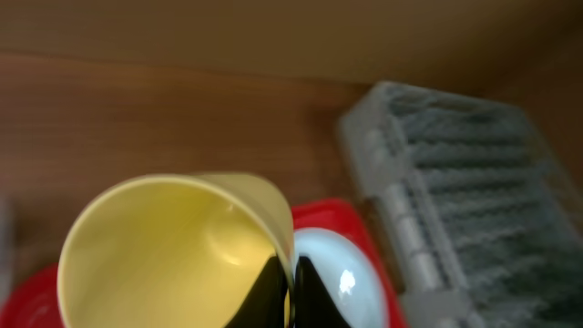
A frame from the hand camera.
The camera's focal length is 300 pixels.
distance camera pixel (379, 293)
0.392 meters.
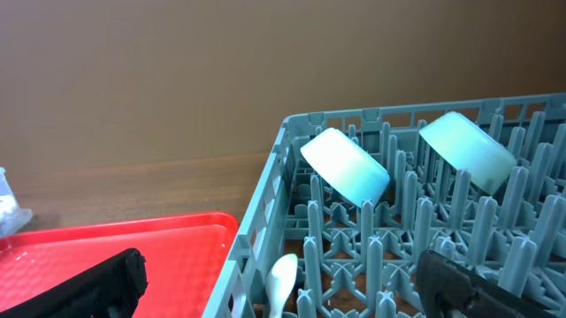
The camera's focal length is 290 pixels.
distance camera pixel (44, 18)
0.557 meters.
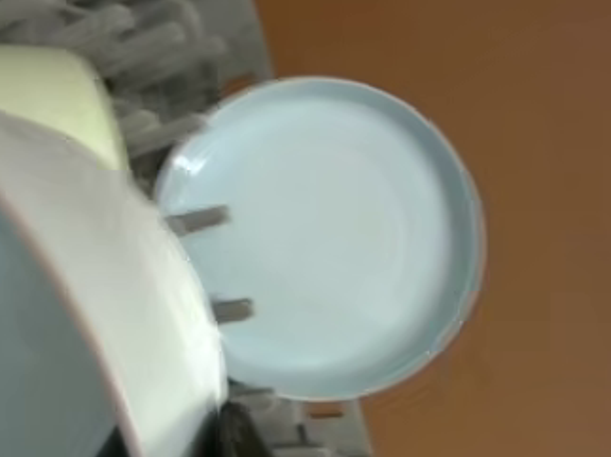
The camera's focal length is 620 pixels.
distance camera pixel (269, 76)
0.438 meters.
